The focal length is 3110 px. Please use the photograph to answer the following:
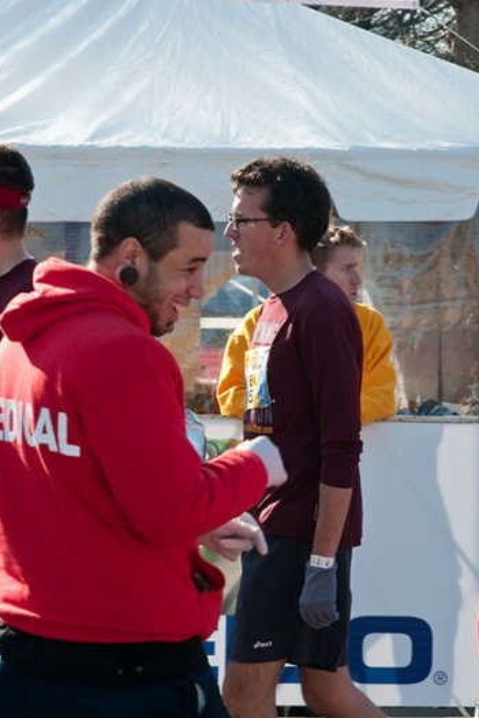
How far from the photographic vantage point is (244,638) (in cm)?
875

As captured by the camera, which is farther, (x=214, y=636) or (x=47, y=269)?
(x=214, y=636)

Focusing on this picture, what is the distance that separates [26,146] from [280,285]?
21.0ft

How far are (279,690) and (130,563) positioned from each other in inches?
269

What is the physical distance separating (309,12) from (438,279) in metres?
1.87

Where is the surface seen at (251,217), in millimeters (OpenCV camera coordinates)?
(35, -397, 8739)

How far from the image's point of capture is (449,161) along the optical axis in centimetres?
1576

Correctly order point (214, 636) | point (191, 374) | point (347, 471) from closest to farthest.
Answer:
point (347, 471)
point (214, 636)
point (191, 374)

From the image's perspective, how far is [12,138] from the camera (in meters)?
15.6

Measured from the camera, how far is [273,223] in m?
8.72

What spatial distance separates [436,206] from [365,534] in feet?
13.0

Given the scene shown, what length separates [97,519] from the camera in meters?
5.48

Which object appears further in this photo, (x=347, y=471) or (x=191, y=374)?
(x=191, y=374)

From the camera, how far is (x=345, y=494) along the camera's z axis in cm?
856

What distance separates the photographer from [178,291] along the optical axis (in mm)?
5956

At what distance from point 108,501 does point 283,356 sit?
3.30 meters

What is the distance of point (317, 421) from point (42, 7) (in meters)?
10.6

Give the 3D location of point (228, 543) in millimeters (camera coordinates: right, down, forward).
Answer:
(-21, 349, 5868)

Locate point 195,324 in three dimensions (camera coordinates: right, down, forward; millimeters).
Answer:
(-251, -200, 17912)

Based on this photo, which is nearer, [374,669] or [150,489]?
[150,489]

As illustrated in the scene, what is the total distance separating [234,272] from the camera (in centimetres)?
1793

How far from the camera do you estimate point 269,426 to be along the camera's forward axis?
8.87m

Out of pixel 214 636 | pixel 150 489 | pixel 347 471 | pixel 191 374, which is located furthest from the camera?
pixel 191 374
